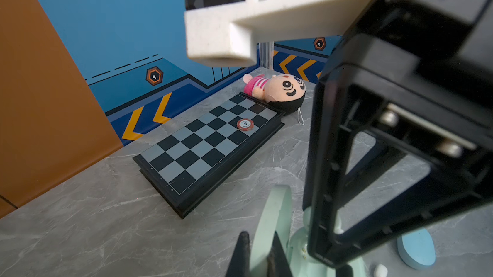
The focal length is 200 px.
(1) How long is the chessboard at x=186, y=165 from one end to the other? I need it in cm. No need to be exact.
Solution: 31 cm.
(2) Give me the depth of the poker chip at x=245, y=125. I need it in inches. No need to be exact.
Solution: 18 in.
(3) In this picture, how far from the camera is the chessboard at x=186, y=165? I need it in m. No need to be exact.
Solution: 0.38 m.
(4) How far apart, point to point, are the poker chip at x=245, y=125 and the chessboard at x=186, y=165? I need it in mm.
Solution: 155 mm.
